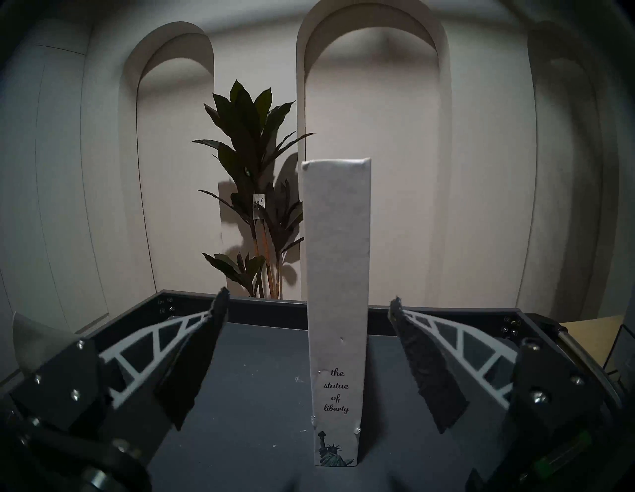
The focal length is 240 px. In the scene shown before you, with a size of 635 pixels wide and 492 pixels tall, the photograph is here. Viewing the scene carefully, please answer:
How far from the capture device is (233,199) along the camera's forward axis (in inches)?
51.83

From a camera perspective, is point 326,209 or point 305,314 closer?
point 326,209

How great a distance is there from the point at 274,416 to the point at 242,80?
4.958 ft

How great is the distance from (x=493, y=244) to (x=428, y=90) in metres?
0.938

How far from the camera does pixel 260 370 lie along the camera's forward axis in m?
0.331

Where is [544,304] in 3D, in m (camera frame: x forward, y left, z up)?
(1.387, -1.615, -0.416)

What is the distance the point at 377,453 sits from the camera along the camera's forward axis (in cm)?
20.8

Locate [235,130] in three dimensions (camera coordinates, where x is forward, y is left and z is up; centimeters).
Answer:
(99.3, 32.7, 48.7)

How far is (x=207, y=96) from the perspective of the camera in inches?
56.91

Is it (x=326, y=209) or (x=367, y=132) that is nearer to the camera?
(x=326, y=209)

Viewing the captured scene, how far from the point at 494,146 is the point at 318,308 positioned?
1437 mm

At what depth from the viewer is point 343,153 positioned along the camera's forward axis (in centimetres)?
142.5

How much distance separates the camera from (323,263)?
0.148 meters

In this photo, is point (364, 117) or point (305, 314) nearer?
point (305, 314)

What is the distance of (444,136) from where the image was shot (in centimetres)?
123.5

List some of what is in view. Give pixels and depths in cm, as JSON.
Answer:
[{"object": "white book", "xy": [338, 308], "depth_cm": 15.5}]

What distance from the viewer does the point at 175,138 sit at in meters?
1.552

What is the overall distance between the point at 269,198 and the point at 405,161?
2.682 feet
